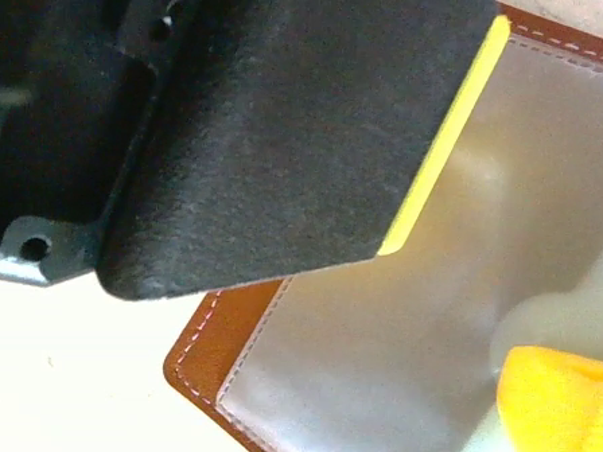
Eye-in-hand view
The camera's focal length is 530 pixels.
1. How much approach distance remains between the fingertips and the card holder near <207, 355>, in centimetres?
3.3 centimetres.
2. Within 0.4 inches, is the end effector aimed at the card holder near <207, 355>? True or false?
False.
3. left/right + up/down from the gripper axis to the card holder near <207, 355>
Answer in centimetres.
0.7 centimetres to the left, 2.7 centimetres down.
